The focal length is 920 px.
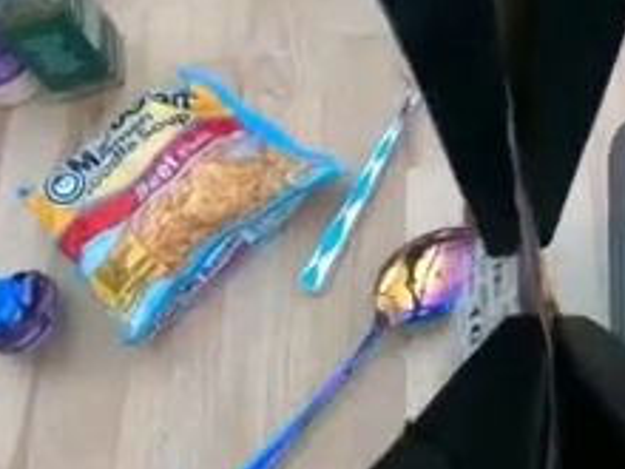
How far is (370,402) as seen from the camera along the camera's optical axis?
0.434 m

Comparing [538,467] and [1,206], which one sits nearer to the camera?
[538,467]

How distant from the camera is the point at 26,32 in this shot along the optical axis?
1.645 feet

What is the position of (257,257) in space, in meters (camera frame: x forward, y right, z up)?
(0.482, -0.026, -0.011)

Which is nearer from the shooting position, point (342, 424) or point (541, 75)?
point (541, 75)

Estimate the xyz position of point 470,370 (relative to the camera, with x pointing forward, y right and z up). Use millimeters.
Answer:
(86, 15, -13)

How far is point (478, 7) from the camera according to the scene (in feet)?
0.331

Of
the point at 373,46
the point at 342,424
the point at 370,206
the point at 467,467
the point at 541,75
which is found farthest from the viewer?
the point at 373,46

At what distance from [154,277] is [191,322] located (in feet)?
0.120

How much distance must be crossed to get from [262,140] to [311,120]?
0.114ft

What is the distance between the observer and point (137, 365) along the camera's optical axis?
0.476 metres

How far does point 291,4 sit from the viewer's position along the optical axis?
54.6cm

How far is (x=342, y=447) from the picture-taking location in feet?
1.409

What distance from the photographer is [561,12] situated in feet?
0.332

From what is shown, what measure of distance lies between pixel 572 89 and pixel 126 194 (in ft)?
1.232

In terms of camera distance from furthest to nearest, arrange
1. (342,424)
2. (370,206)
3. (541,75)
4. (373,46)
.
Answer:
(373,46), (370,206), (342,424), (541,75)

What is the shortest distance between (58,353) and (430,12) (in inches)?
16.65

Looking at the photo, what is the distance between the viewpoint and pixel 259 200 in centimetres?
45.7

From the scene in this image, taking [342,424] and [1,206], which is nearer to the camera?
[342,424]

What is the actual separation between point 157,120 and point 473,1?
390mm

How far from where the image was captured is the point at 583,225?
0.440m

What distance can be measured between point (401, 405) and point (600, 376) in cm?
35.3

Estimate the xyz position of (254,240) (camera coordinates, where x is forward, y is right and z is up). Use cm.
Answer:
(47.6, -2.7, -0.2)
